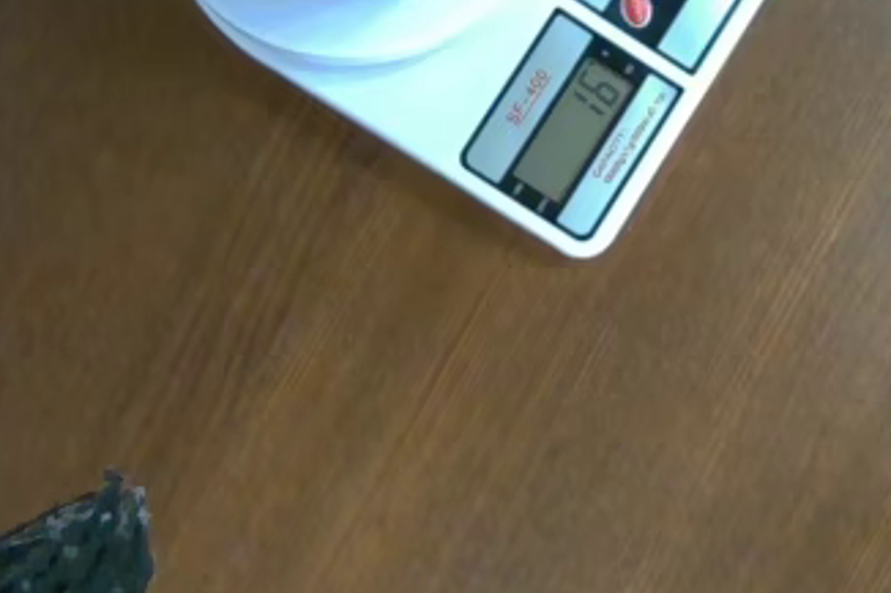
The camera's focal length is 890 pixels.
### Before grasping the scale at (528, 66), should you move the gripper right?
No.

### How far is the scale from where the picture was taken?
32 centimeters.

